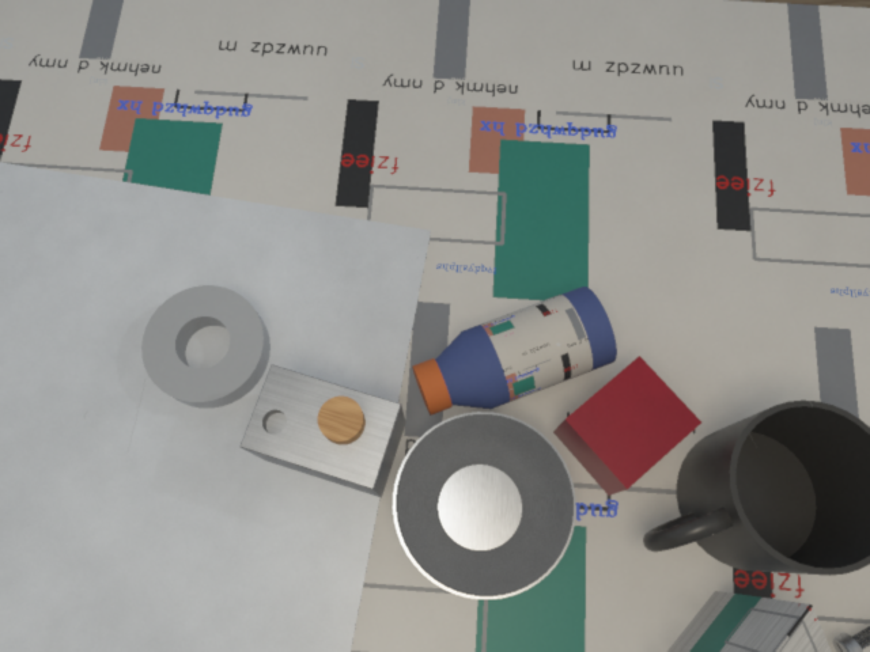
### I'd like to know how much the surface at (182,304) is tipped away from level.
0 deg

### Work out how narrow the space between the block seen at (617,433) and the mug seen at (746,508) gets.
0.011 m

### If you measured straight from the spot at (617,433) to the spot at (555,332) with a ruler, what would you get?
0.064 m

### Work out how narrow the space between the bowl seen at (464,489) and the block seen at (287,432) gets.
0.008 m

